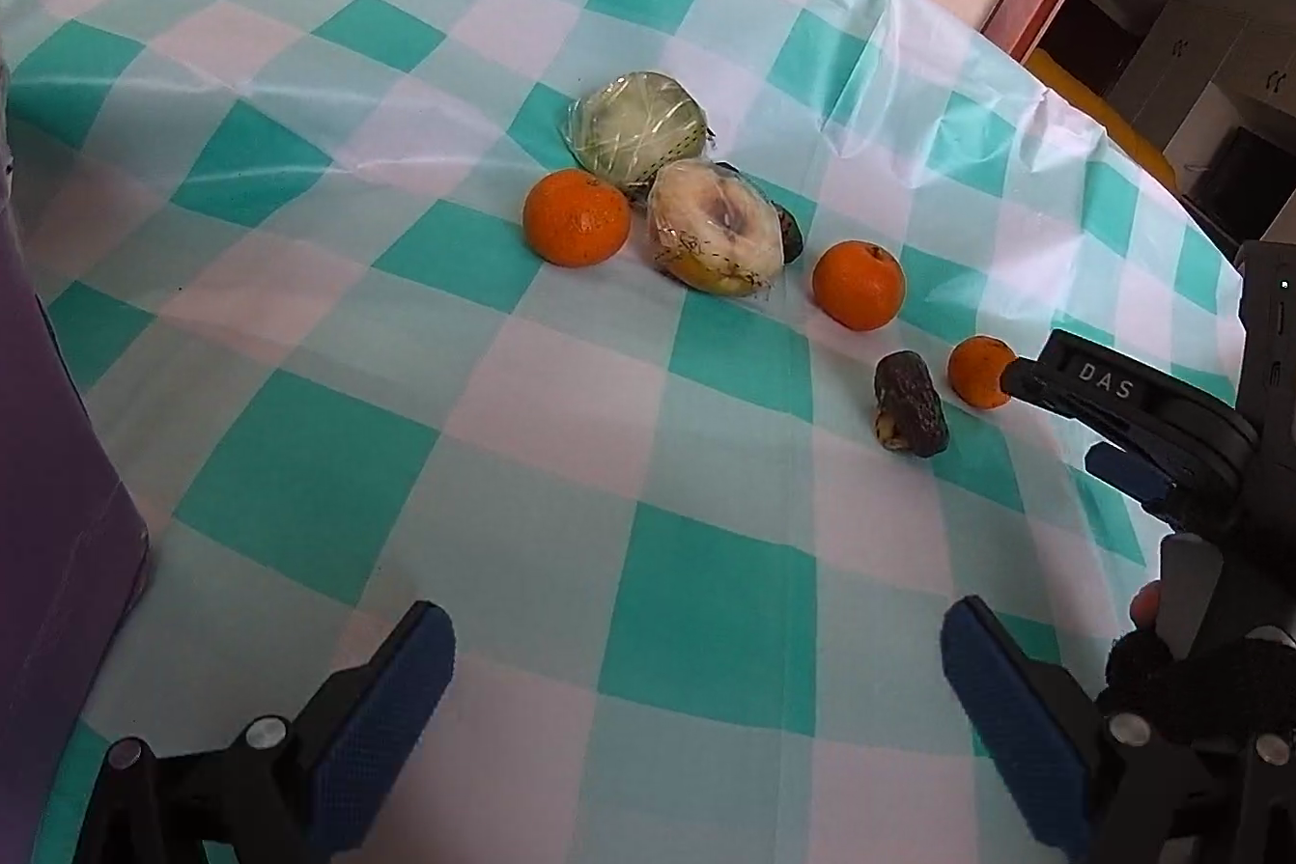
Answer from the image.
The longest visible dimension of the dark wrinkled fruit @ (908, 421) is 3.9 centimetres.
